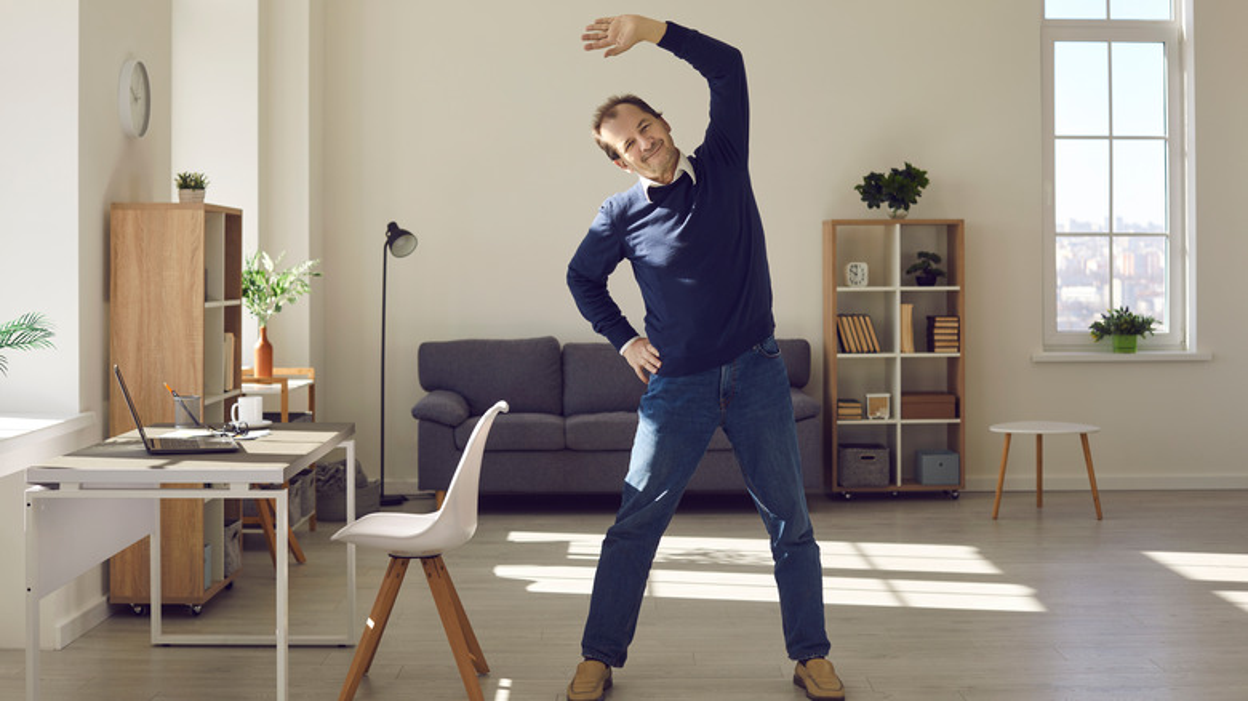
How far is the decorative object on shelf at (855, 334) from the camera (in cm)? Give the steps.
Opposite edges: (836, 333), (876, 334)
Actual size ≈ 22.7 cm
Apparent size = sqrt((876 - 836)^2 + (334 - 333)^2) = 40 px
Focal length ≈ 1160 px
Depth = focal length * actual size / apparent size = 1160 * 22.7 / 40 = 658.3 cm
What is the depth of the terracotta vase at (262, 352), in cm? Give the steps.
Opposite edges: (263, 326), (263, 378)
Actual size ≈ 24.7 cm
Apparent size = 378 - 326 = 52 px
Depth = focal length * actual size / apparent size = 1160 * 24.7 / 52 = 551.0 cm
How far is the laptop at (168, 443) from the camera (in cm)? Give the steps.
Opposite edges: (111, 368), (240, 450)
Actual size ≈ 40.7 cm
Apparent size = sqrt((240 - 111)^2 + (450 - 368)^2) = 153 px
Depth = focal length * actual size / apparent size = 1160 * 40.7 / 153 = 308.6 cm
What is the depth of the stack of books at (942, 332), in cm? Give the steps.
Opposite edges: (944, 315), (944, 353)
Actual size ≈ 21.4 cm
Apparent size = 353 - 315 = 38 px
Depth = focal length * actual size / apparent size = 1160 * 21.4 / 38 = 653.3 cm
